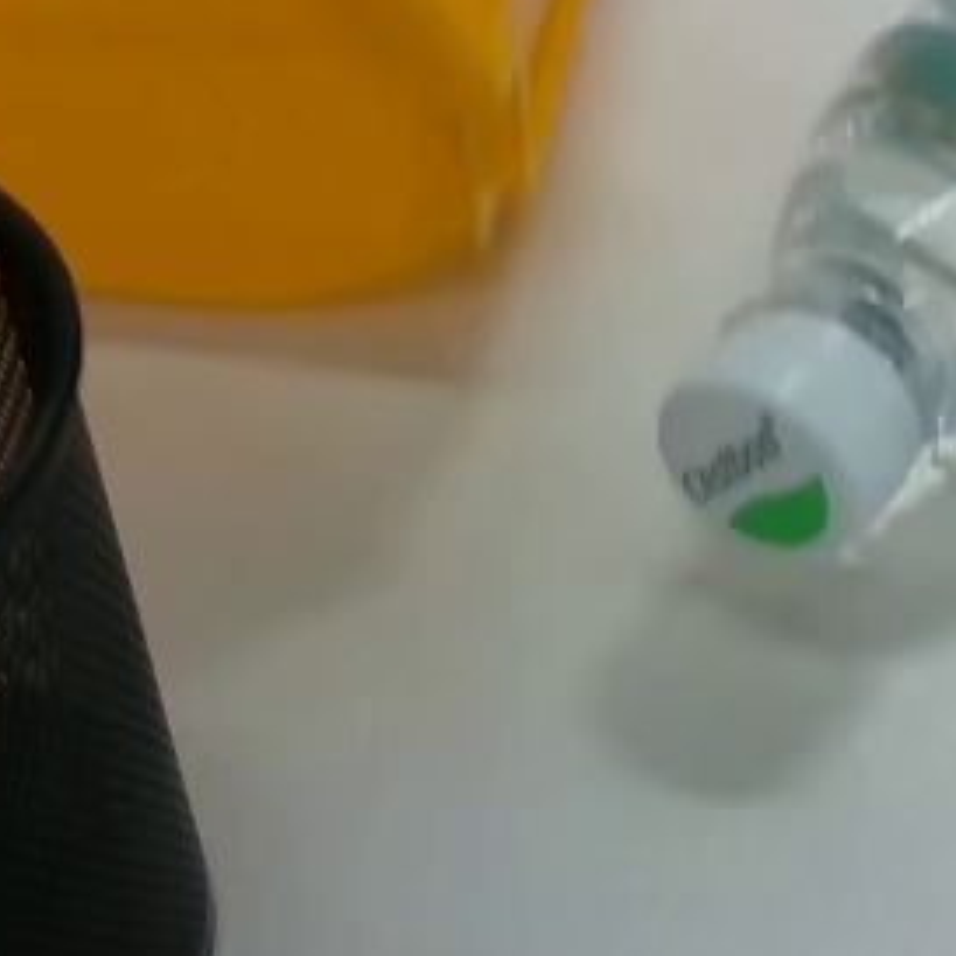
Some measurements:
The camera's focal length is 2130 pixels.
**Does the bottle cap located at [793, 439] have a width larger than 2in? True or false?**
false

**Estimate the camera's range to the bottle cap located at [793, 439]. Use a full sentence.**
The bottle cap located at [793, 439] is at a depth of 10.7in.

